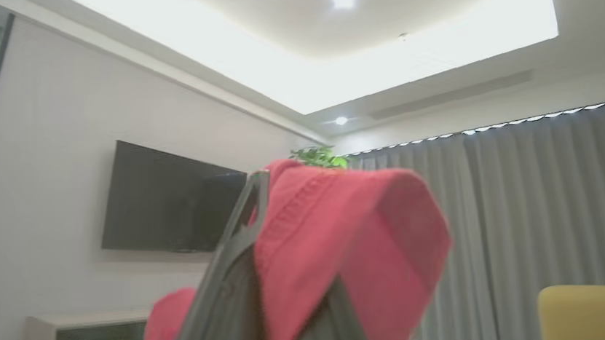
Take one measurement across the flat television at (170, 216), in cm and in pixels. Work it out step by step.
True size: about 70.6 cm
Endpoints: (165, 251), (181, 156)
Size in pixels = sqrt((181 - 165)^2 + (251 - 156)^2) = 96 px
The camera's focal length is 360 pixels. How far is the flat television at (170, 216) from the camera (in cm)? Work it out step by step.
Depth = focal length * true size / size in pixels = 360 * 70.6 / 96 = 264.7 cm
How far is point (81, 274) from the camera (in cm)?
218.6
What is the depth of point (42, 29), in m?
2.27
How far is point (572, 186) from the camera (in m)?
2.92
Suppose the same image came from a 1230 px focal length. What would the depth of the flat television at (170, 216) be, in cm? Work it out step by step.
Depth = focal length * true size / size in pixels = 1230 * 70.6 / 96 = 904.6 cm
